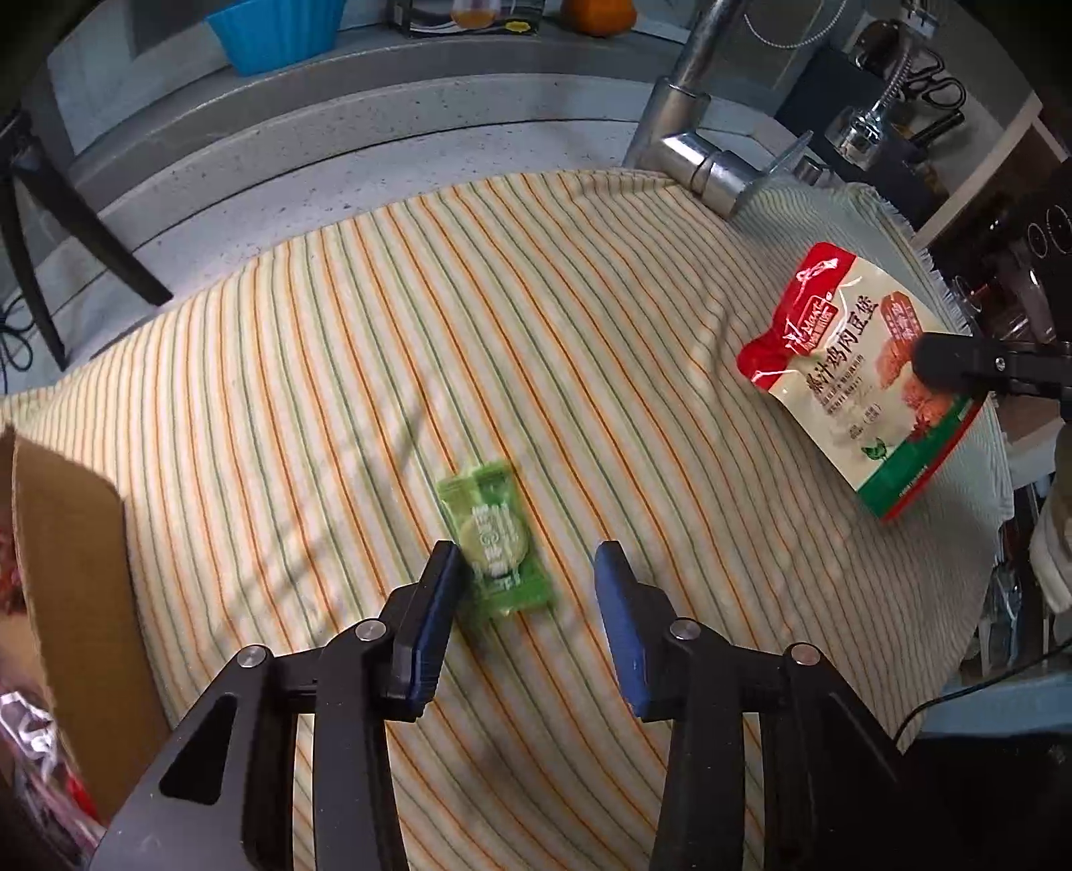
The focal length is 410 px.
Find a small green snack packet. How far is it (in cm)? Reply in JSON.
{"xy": [482, 500], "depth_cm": 13.1}
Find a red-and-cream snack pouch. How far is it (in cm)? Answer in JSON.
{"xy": [835, 349], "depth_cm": 11.8}
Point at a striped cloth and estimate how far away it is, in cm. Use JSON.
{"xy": [563, 325], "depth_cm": 16.0}
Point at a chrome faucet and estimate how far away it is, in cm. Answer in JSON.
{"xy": [668, 143], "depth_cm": 19.5}
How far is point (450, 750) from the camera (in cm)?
10.3
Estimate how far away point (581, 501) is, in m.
0.136
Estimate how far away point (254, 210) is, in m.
0.205
